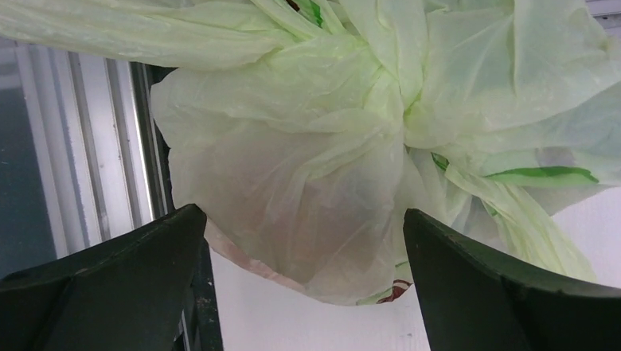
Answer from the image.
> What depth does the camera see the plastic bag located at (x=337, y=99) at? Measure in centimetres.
16.4 cm.
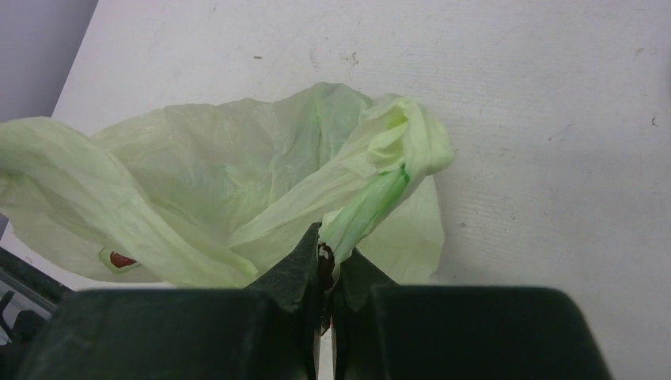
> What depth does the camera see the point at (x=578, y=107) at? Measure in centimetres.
26.7 cm.
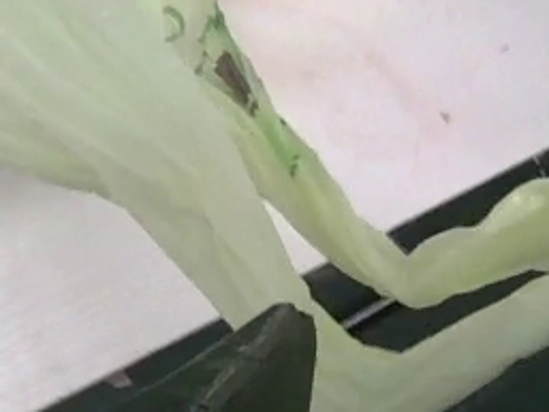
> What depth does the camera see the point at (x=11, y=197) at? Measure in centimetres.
36.1 cm.
